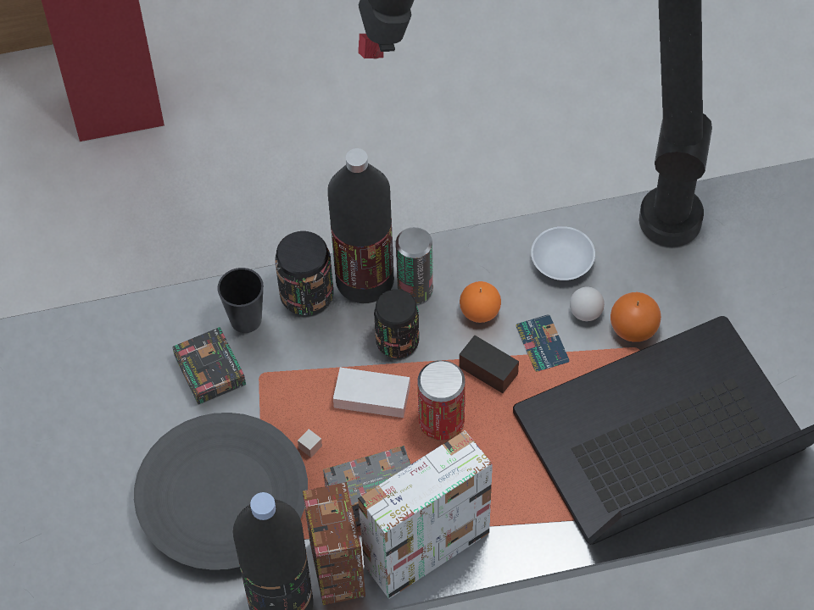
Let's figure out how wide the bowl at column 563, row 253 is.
I'd put it at 0.3 feet.
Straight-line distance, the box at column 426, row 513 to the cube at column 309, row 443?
1.0 feet
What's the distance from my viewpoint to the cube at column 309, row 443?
9.1 feet or so.
